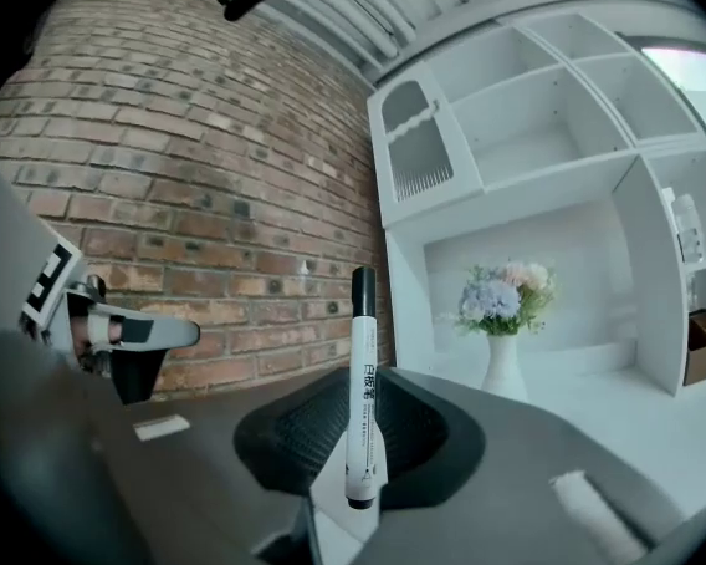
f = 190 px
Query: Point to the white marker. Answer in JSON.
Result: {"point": [361, 397]}
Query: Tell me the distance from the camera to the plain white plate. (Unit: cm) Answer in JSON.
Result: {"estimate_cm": null}
